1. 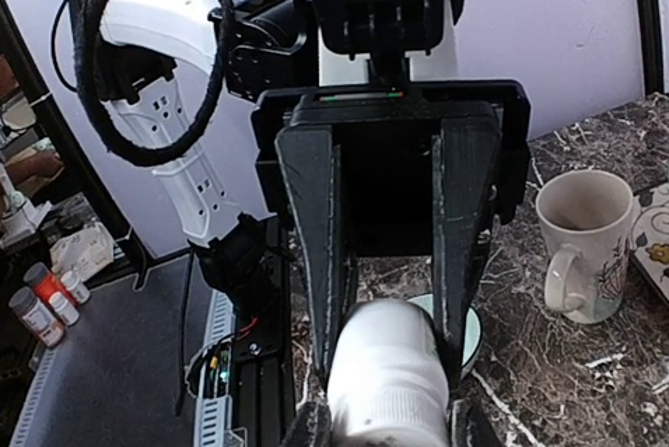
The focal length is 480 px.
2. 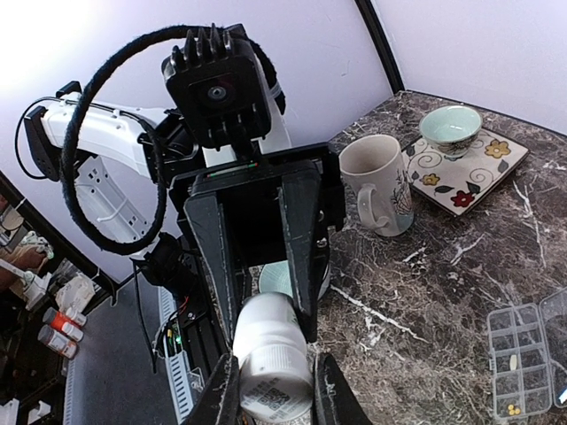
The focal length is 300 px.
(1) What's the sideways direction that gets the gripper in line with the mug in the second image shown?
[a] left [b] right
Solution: [b]
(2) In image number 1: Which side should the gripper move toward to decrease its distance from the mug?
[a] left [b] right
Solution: [b]
